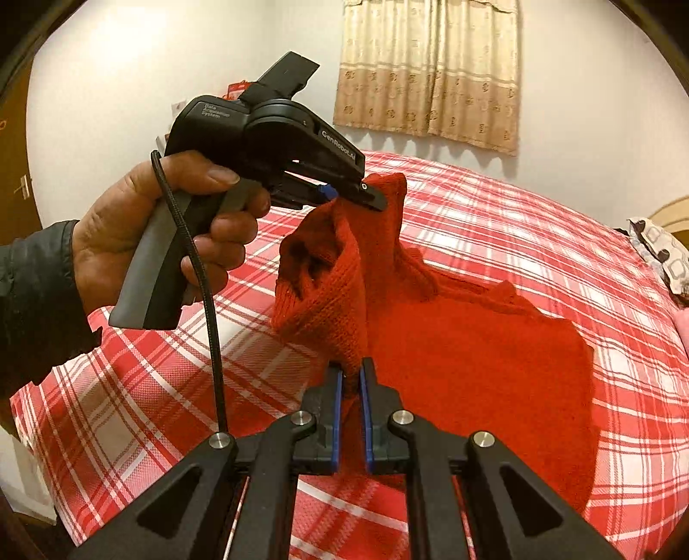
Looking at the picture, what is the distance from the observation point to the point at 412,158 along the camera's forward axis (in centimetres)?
110.3

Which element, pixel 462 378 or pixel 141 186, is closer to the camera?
pixel 141 186

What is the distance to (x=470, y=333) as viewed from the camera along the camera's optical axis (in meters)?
0.236

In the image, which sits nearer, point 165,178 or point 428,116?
point 165,178

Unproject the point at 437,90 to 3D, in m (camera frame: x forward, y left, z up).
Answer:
(1.380, -0.641, 1.474)

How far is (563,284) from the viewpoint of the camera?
334 millimetres

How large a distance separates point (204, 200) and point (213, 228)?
18mm

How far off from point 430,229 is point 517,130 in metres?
1.750

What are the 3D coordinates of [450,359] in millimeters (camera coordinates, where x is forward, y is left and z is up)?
(213, -89, -55)

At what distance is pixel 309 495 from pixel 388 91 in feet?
7.424

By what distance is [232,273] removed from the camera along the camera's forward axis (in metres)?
0.323

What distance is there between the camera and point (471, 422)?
167 mm

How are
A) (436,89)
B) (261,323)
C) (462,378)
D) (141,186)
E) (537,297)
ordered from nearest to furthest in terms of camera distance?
(141,186)
(462,378)
(261,323)
(537,297)
(436,89)

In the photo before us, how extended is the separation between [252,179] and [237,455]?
0.148m

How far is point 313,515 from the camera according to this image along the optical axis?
0.400 ft

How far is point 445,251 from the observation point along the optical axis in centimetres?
38.7

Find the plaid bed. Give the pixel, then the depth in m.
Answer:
(538, 241), 0.459 m

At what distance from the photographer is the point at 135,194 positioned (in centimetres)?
10.1
